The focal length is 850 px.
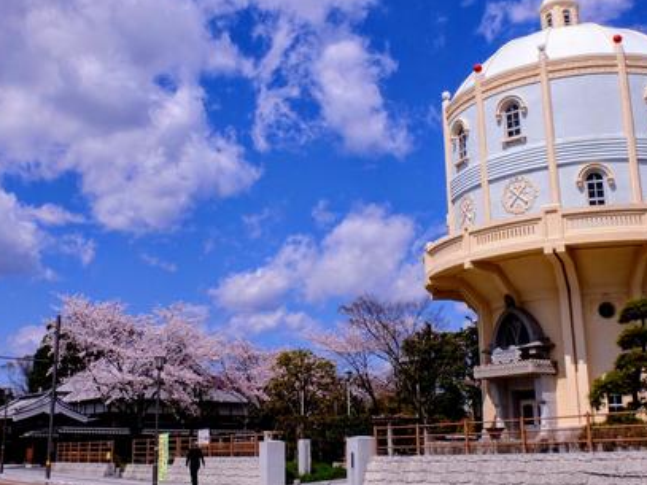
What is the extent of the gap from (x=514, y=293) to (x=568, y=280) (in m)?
2.08

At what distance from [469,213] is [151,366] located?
88.8 feet

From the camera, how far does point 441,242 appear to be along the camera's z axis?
93.5ft

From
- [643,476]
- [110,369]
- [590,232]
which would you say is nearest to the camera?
[643,476]

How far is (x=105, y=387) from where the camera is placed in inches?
1954

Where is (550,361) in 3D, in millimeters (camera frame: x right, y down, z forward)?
(7026, 3685, 26347)

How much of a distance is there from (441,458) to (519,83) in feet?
42.6

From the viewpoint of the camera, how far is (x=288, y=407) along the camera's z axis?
44.5 meters

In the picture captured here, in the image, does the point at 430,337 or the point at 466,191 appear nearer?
the point at 466,191

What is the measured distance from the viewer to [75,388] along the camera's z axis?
53363mm

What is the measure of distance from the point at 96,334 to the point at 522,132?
36.6m

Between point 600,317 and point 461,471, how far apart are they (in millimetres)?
8027

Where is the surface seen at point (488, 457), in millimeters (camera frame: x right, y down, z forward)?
(4039, 5245, 20831)

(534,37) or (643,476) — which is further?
(534,37)

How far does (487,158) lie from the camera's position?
28.7m

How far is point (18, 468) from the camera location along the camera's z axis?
5327 centimetres

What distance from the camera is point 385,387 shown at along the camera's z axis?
172 feet

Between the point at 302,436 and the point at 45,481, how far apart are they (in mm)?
11838

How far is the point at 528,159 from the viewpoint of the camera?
27.6 m

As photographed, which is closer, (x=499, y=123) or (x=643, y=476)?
(x=643, y=476)

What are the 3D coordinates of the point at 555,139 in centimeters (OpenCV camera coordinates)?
(745, -332, 2727)

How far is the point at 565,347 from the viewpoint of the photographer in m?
26.3

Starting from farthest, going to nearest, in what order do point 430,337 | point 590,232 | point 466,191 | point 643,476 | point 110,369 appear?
point 110,369 > point 430,337 > point 466,191 > point 590,232 > point 643,476
